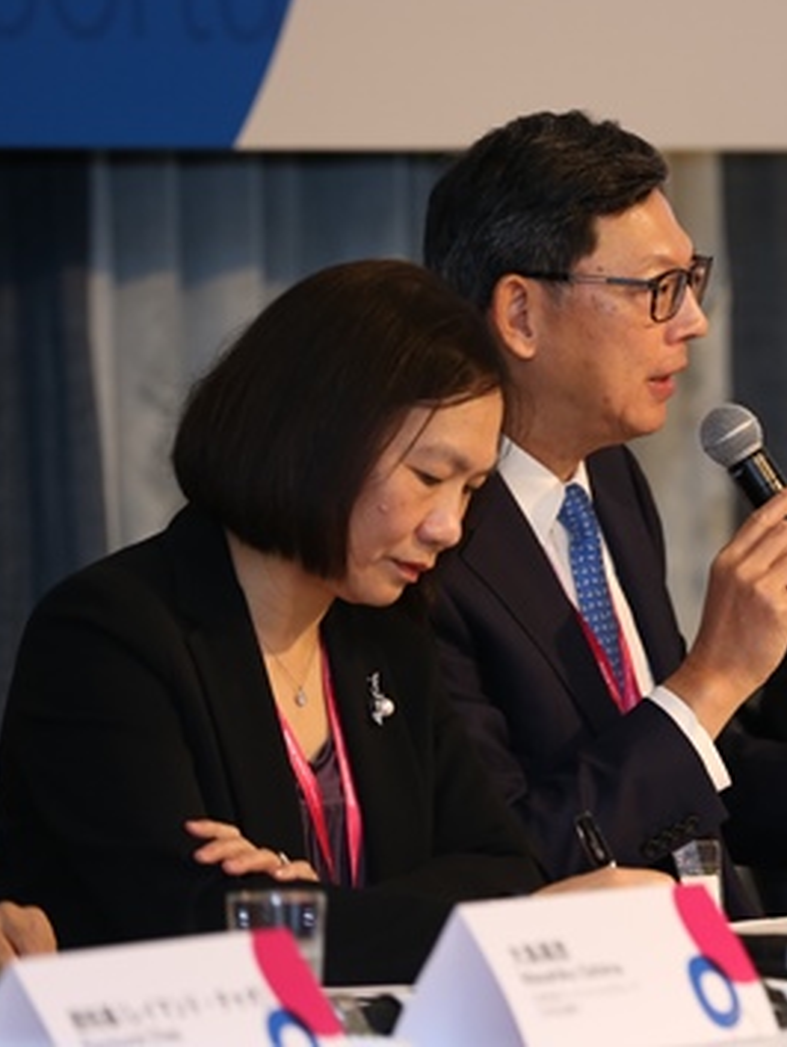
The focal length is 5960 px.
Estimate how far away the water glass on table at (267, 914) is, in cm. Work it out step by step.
Edges: (226, 921), (326, 921)
Actual span ≈ 7.4 cm
Span in the image = 326 - 226 = 100 px
Distance from the camera = focal length * actual span / span in the image = 5960 * 7.4 / 100 = 441.0 cm
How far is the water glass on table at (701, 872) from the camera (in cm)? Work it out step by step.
Edges: (718, 842), (718, 908)
Actual span ≈ 6.4 cm
Span in the image = 908 - 842 = 66 px
Distance from the camera = focal length * actual span / span in the image = 5960 * 6.4 / 66 = 577.9 cm
